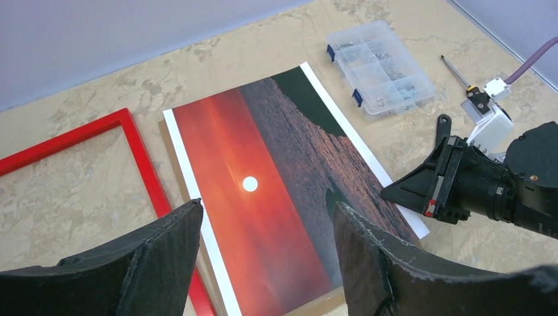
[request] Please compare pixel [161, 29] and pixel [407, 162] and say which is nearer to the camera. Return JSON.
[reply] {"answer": "pixel [407, 162]"}
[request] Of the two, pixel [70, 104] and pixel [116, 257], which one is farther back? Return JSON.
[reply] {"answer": "pixel [70, 104]"}
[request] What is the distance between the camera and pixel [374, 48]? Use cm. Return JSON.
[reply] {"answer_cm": 55.2}
